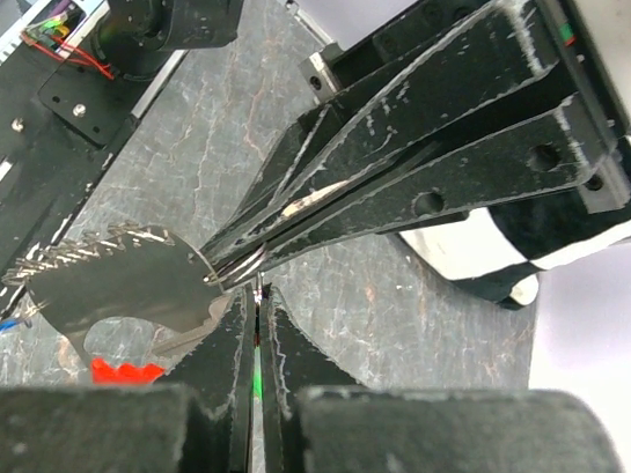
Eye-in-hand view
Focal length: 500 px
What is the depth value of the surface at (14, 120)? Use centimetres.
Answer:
37.8 centimetres
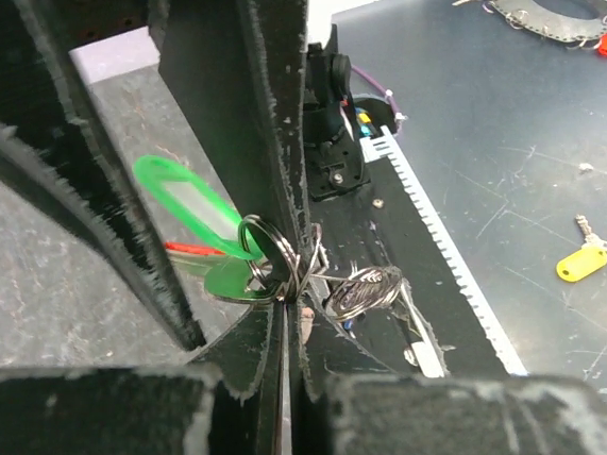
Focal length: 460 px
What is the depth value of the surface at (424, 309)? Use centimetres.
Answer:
42.5 centimetres
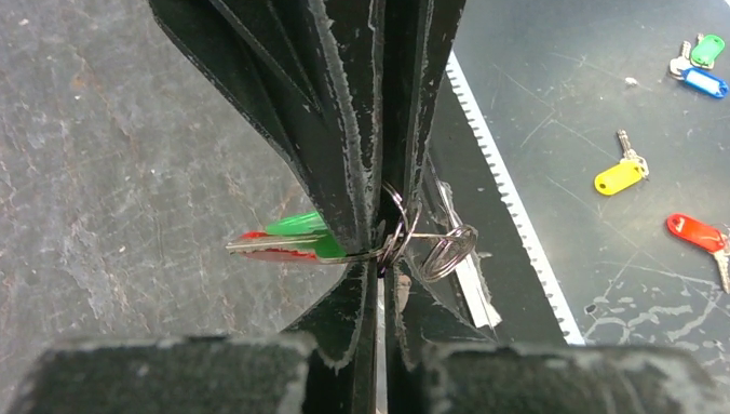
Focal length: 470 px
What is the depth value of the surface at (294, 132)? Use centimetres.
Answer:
10.9 centimetres
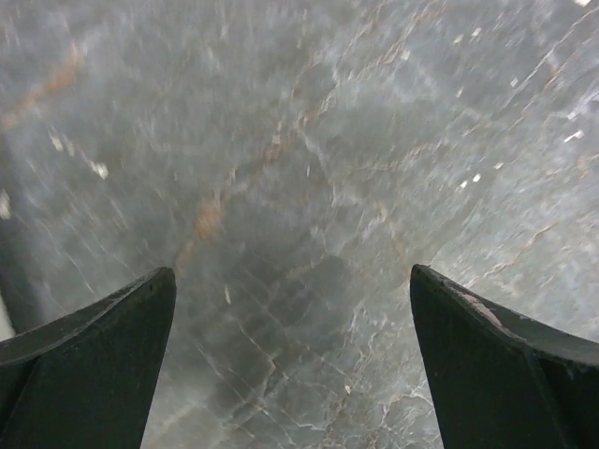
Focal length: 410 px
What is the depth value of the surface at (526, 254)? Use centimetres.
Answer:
20.1 centimetres
